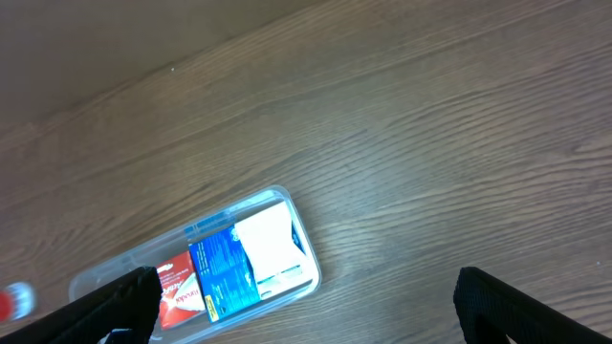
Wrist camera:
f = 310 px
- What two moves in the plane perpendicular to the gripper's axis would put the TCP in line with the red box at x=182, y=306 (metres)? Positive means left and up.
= 0.172, -0.282
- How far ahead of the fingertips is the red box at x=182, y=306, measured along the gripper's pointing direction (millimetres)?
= 243
